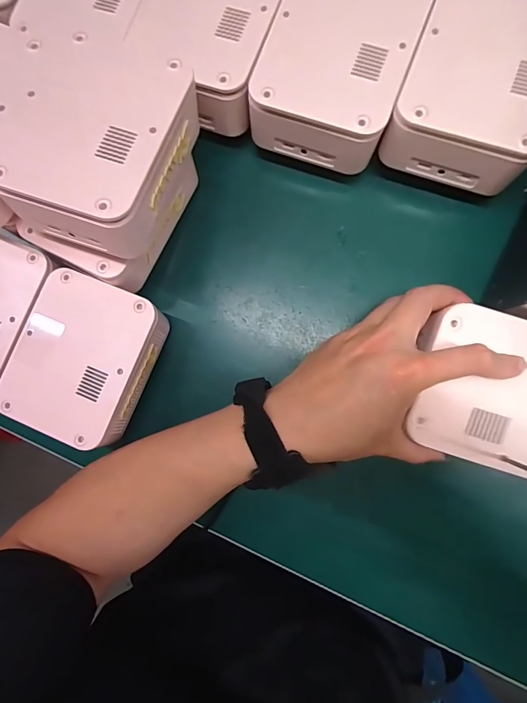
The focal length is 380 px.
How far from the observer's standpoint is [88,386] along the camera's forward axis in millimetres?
279

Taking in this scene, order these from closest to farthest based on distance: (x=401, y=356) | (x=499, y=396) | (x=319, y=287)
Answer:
1. (x=401, y=356)
2. (x=499, y=396)
3. (x=319, y=287)

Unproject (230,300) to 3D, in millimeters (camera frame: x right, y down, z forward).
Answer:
(-30, -44, 335)

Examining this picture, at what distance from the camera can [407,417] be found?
257 millimetres

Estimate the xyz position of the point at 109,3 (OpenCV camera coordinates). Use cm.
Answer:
(-11.5, -25.6, 28.6)

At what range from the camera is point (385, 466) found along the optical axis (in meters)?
0.32

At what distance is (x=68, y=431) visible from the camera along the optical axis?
0.889 feet

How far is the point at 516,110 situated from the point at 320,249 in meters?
0.14

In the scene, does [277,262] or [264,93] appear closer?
[264,93]

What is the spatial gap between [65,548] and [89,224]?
224 mm

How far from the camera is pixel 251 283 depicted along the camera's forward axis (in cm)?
33.6

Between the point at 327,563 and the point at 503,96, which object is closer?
the point at 503,96

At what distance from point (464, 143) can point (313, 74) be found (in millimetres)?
110

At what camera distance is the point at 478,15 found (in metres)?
0.27

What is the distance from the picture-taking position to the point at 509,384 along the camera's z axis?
0.852ft

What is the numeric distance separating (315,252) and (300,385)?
0.13m

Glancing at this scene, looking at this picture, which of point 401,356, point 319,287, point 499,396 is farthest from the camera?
point 319,287

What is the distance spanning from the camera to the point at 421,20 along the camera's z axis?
27.5 cm

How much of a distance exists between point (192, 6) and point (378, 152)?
170mm

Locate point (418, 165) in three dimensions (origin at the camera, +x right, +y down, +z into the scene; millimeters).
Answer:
(111, -134, 294)

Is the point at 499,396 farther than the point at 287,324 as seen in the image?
No

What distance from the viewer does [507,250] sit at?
31.0 cm

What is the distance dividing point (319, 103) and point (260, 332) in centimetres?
16.6
